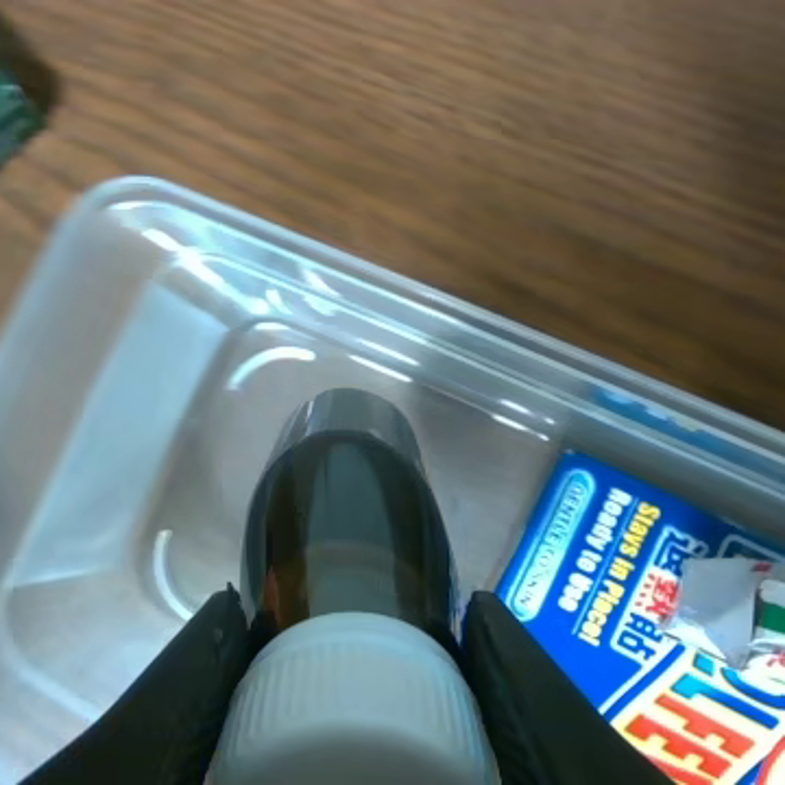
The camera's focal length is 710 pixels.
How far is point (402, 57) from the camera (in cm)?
25.7
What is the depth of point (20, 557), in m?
0.174
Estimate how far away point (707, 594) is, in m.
0.174
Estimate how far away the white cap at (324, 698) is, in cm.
7.4
